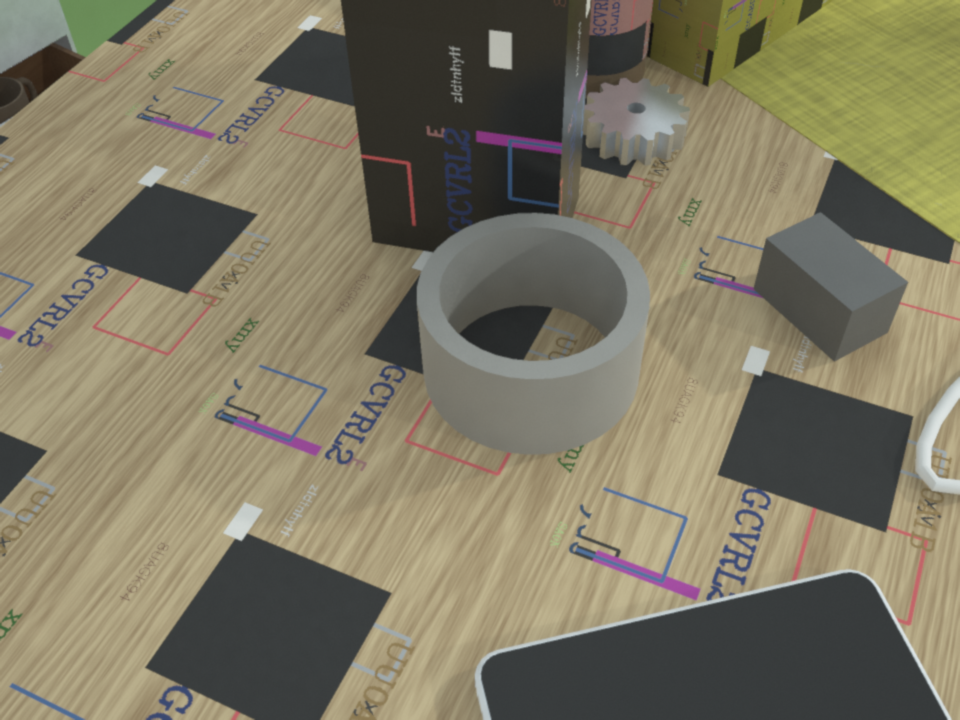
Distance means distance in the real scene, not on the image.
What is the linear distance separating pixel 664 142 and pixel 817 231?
11.1 centimetres

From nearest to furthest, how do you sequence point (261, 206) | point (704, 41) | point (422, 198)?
point (422, 198) → point (261, 206) → point (704, 41)

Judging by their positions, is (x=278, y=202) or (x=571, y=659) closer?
(x=571, y=659)

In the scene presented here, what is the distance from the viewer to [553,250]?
0.455 metres

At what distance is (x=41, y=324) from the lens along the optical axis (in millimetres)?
481

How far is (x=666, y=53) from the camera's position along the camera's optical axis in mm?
601

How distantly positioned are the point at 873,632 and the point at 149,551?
0.267 meters

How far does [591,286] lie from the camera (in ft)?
1.502

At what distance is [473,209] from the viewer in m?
0.479

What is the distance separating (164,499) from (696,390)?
0.738 feet

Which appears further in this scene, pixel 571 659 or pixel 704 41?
pixel 704 41

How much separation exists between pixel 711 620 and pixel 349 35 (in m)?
0.268

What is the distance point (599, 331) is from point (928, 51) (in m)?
0.302

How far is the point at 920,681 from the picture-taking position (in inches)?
13.86

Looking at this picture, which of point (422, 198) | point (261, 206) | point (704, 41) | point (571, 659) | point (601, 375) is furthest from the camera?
point (704, 41)

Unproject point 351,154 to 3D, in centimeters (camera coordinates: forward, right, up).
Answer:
(55.9, -6.9, 11.0)

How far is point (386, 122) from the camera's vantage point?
1.491ft

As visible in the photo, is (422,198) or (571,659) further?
(422,198)

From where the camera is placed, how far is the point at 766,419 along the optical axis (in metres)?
0.437

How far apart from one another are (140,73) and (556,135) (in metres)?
0.301

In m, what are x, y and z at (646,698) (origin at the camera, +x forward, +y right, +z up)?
(0.350, 0.056, -0.114)

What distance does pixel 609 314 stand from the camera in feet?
1.494

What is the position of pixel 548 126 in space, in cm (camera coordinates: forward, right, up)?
(43.4, 2.8, 9.7)
